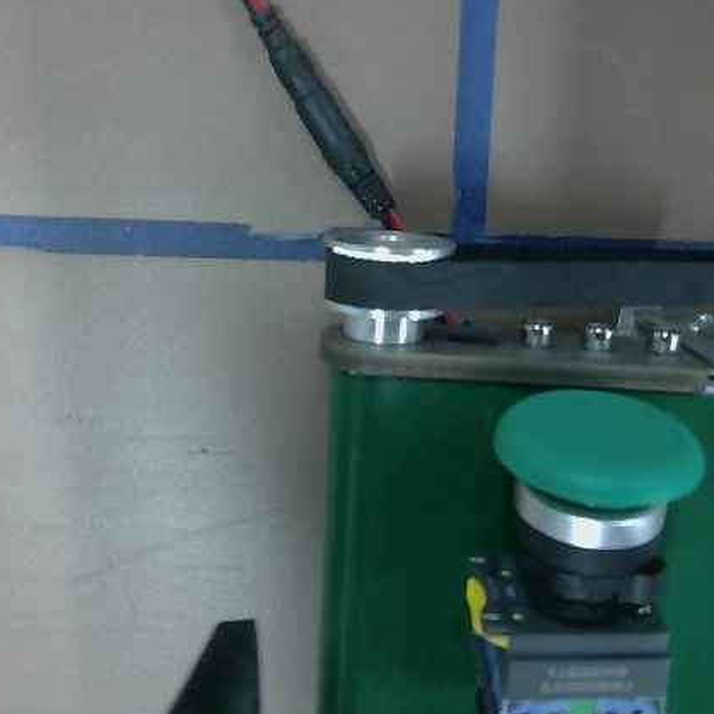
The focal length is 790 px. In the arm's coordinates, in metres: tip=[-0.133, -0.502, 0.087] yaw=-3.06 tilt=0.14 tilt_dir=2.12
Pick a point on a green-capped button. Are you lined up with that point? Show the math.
Green-capped button: pixel (593, 448)
Where the gripper would land: (486, 637)
Error right in the image ≈ 0.021 m
Error up in the image ≈ 0.039 m
Image right, in the arm's axes = (cos(yaw), sin(yaw)) = (cos(-3.06), sin(-3.06)) = (-0.997, -0.082)
Image up, in the arm's axes = (-sin(yaw), cos(yaw)) = (0.082, -0.997)
Move = error right × image right + error up × image up = 0.021 × (-0.997, -0.082) + 0.039 × (0.082, -0.997) = (-0.018, -0.041) m
Goal = tip + move = (-0.133, -0.502) + (-0.018, -0.041) = (-0.151, -0.543) m
Length of the move = √((-0.018)² + (-0.041)²) = 0.045 m
Lined up (within 0.02 m)? 0.045 ≥ 0.02, so no
